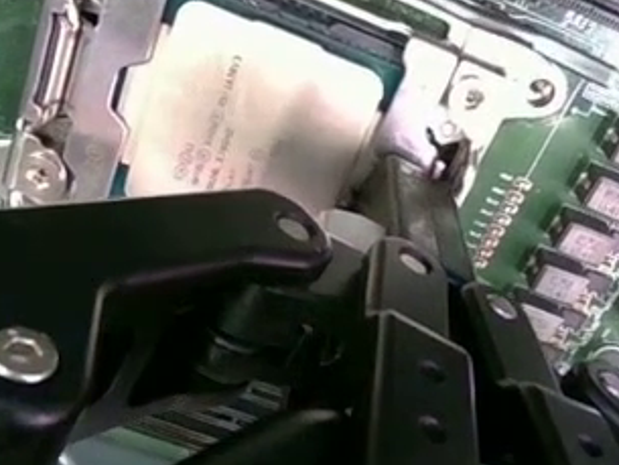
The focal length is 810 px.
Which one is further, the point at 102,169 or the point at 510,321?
the point at 102,169

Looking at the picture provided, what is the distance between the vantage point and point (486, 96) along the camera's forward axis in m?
0.146

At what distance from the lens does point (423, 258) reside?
12.5 centimetres

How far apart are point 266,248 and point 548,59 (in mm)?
71

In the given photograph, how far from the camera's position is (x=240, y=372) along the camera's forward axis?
0.111m

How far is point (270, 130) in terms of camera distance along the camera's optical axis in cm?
14.9

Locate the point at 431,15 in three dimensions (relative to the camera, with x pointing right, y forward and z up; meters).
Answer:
(0.022, 0.143, 0.039)

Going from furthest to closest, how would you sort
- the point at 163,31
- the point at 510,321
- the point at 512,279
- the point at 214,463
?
the point at 512,279 > the point at 163,31 > the point at 510,321 > the point at 214,463

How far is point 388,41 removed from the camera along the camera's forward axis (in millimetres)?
141

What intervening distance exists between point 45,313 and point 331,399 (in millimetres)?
37

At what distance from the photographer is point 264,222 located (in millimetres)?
112

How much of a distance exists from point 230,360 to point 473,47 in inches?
2.90

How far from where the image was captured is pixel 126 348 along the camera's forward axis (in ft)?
0.322

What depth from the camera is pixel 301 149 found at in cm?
15.0

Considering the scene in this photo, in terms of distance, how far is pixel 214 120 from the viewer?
0.488ft

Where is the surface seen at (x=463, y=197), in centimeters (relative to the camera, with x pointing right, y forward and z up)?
(3.0, 15.7, 0.7)

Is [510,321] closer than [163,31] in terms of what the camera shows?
Yes

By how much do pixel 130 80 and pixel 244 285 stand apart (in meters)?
0.058

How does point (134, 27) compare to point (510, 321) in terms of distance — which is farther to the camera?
point (134, 27)

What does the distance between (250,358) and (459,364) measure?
0.098 feet

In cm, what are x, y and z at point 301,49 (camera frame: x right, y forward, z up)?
(-0.1, 14.0, 3.1)

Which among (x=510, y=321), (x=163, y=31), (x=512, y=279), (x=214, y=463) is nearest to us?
(x=214, y=463)

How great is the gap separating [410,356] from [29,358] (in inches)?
1.68
